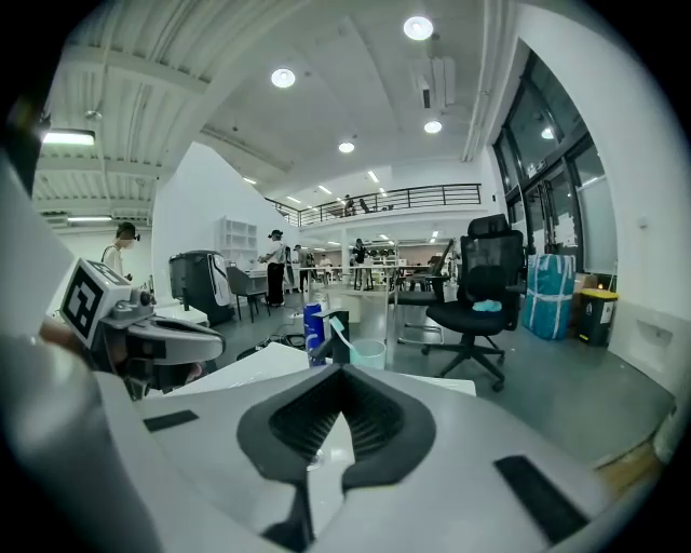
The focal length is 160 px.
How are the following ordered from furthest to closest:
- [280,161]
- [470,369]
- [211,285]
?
[280,161] > [211,285] > [470,369]

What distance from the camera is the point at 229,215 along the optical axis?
2791mm

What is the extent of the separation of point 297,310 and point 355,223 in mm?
4094

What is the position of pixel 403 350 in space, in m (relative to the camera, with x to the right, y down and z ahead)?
(0.493, 0.592, 1.316)

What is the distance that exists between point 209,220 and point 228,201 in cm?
63.6

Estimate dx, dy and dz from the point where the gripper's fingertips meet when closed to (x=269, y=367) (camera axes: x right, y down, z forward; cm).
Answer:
(-20.5, 18.1, 28.7)

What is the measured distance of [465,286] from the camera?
110.7 cm

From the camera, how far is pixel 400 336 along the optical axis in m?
1.610

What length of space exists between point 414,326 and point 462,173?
5672 millimetres

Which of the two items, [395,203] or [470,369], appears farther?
[395,203]

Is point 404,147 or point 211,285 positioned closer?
point 211,285

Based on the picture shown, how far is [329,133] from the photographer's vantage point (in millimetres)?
4188

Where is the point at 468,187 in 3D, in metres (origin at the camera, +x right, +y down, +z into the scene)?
(3.973, -3.114, 4.156)

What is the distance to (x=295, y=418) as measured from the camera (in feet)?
0.204

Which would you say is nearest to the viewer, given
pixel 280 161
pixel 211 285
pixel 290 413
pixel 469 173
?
pixel 290 413

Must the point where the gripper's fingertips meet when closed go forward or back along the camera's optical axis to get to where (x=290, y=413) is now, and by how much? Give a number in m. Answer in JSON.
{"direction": "back", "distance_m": 0.045}

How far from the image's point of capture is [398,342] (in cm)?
146.1

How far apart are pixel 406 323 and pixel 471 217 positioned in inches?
179.31

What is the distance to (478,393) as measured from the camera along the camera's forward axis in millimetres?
691

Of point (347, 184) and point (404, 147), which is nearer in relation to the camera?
point (404, 147)

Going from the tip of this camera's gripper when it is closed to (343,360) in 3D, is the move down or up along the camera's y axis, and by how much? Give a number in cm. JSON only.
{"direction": "down", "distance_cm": 11.3}

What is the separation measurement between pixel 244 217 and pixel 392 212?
4.324 metres

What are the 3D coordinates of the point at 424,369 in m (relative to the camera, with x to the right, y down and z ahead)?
(0.554, 0.619, 1.009)

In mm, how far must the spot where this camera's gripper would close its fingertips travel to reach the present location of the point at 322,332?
271

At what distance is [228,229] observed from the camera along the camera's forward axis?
2.781 metres

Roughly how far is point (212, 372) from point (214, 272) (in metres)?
1.593

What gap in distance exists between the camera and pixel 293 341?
136.5 centimetres
